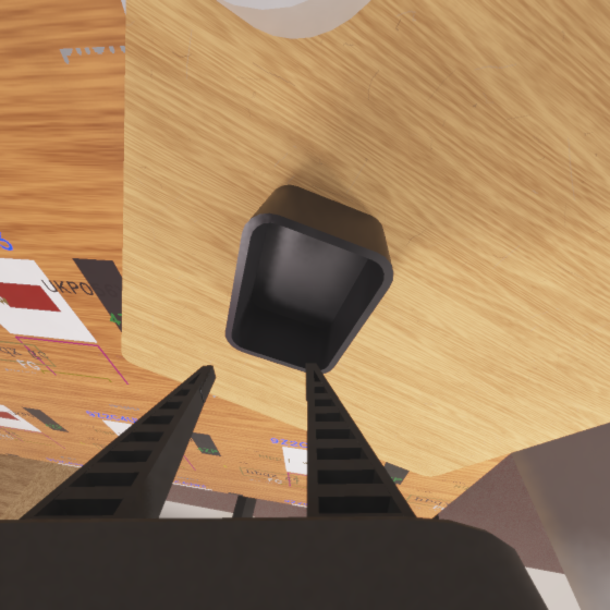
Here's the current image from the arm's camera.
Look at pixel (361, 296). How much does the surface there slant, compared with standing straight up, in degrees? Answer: 0
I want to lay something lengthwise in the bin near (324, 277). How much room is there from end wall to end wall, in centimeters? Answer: 9.4
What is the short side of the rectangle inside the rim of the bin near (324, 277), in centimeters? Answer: 6.8
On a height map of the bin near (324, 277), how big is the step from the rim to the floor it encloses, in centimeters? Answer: 4.4
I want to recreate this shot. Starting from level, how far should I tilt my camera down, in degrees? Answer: 50
